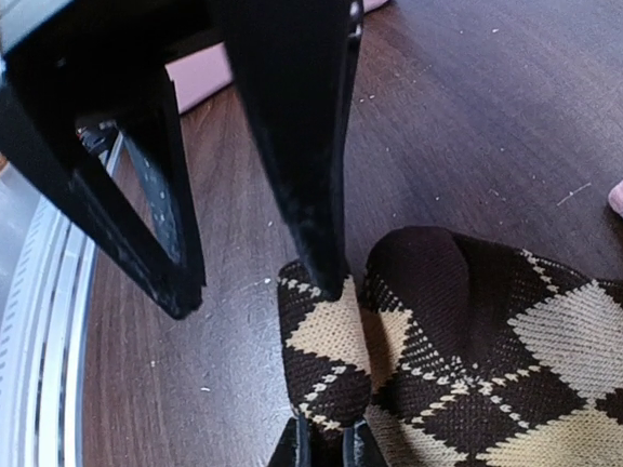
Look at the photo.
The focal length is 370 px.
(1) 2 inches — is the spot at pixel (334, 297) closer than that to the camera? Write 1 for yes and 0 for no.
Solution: 0
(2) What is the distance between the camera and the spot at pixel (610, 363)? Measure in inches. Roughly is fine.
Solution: It's about 3 inches away.
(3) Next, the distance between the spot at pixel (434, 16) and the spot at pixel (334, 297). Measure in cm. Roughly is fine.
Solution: The distance is about 22 centimeters.
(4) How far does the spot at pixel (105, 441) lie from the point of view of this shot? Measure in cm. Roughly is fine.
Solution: Depth: 13 centimeters.
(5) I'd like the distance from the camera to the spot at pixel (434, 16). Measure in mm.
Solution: Estimated at 213 millimeters.
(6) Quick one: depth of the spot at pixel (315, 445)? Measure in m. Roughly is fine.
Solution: Depth: 0.08 meters.
